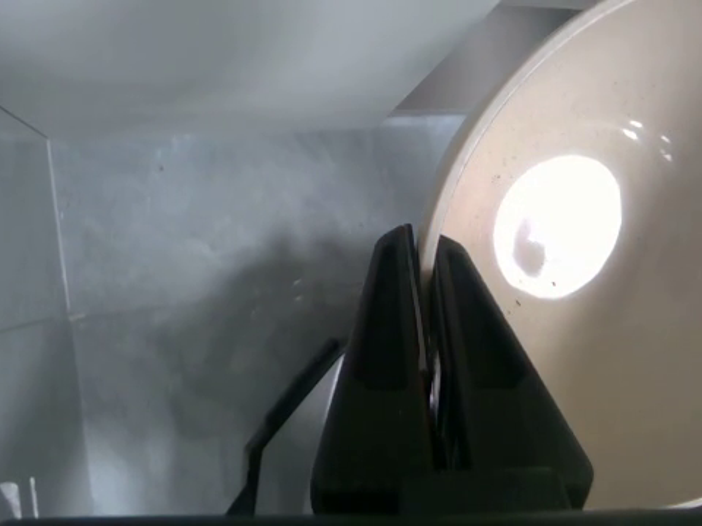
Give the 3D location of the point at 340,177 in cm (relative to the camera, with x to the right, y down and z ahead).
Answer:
(-1.5, -12.9, 72.4)

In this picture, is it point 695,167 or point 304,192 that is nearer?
point 695,167

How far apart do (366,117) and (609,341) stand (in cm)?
50.5

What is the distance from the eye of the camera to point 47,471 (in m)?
0.556

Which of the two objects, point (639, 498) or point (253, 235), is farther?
point (253, 235)

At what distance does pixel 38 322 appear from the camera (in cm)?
56.3

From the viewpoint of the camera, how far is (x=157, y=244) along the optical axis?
2.183ft

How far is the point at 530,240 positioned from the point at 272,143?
0.579 meters

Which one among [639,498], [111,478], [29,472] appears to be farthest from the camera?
[111,478]

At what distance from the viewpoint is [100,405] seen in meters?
0.666

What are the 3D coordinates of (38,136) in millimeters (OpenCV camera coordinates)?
(-349, -142, 554)

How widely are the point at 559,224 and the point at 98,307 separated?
64.2cm

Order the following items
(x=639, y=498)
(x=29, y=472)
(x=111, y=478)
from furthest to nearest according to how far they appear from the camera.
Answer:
1. (x=111, y=478)
2. (x=29, y=472)
3. (x=639, y=498)

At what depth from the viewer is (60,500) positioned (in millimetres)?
583

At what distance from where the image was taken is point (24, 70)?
37.9 cm

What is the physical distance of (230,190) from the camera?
68.6cm

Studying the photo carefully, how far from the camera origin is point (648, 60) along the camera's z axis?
0.127 m

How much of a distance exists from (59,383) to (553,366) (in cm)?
62.0

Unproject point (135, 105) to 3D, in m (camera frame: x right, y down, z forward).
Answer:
(-0.217, -0.159, 0.495)

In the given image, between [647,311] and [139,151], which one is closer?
[647,311]

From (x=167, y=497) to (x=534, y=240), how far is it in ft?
2.398

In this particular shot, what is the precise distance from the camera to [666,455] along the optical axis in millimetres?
146

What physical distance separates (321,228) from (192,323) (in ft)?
0.752
